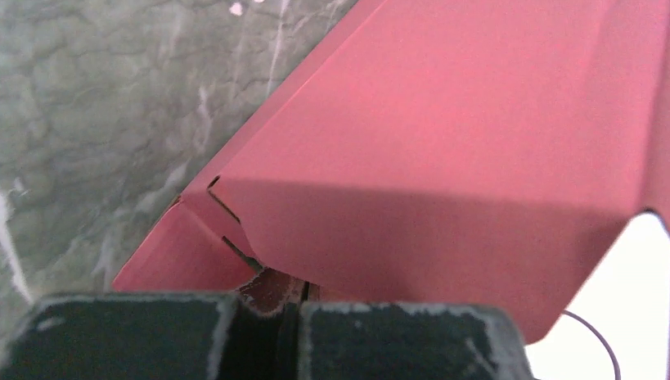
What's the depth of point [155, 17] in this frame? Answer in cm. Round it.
Roughly 9 centimetres

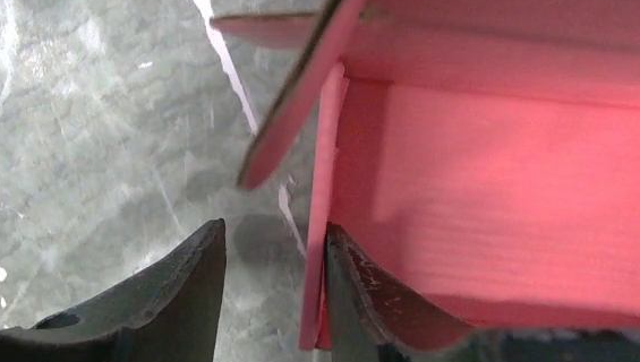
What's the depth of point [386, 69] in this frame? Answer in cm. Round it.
Roughly 14 centimetres

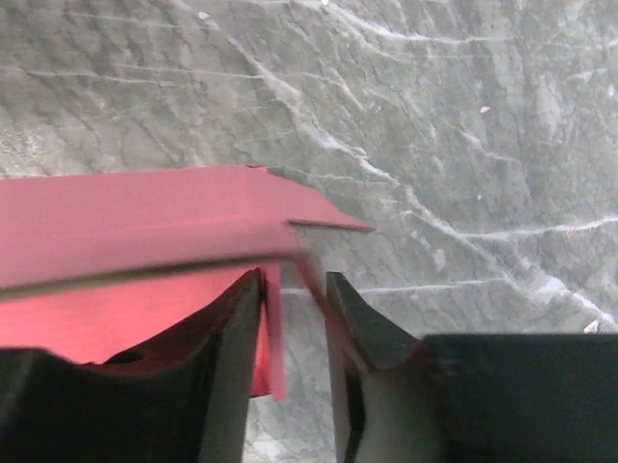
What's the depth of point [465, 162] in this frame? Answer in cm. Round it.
Roughly 17 centimetres

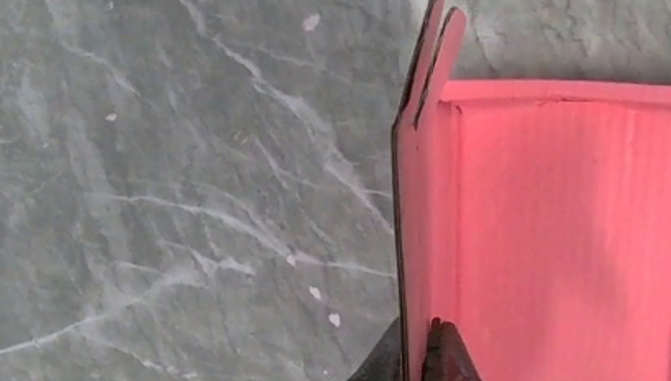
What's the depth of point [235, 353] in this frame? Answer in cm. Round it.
Roughly 25 centimetres

